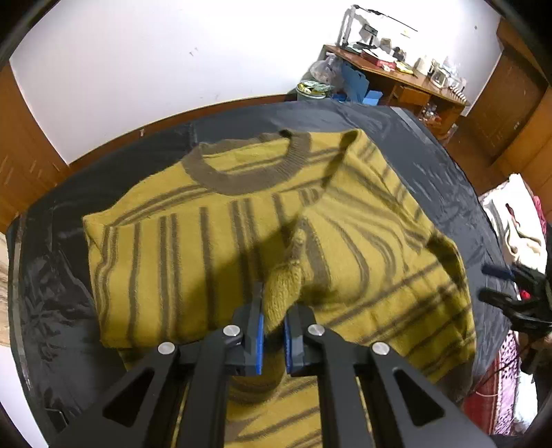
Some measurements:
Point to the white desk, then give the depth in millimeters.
White desk not found.
What is the distance between the cluttered desk at (397, 76) and pixel (418, 176), measured point to point? Use millimeters.
1211
Compute the depth of the sweater at (276, 221) in camera coordinates. Use millimeters.
233
